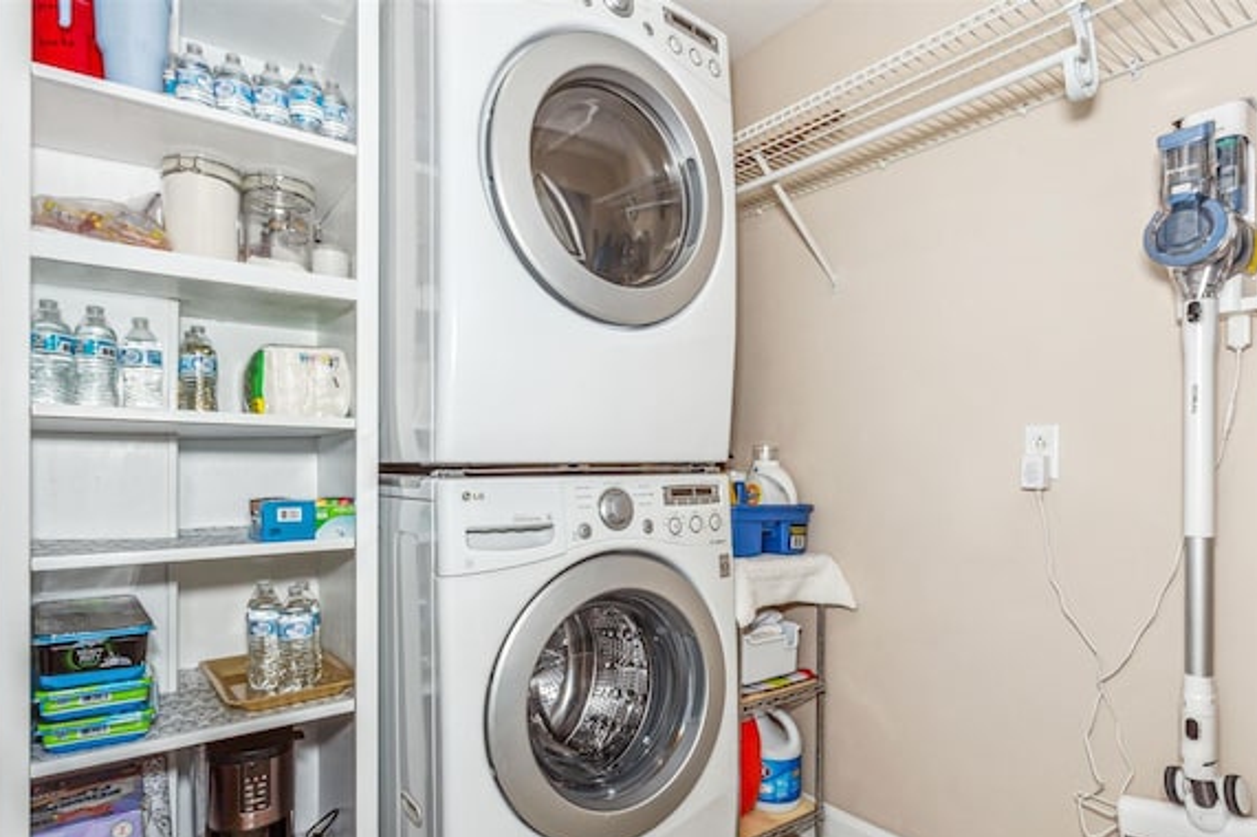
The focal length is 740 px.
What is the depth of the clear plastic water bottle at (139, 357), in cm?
130.0
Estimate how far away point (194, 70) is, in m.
1.287
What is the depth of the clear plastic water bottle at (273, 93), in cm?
136.4
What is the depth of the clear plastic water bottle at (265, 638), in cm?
138.9
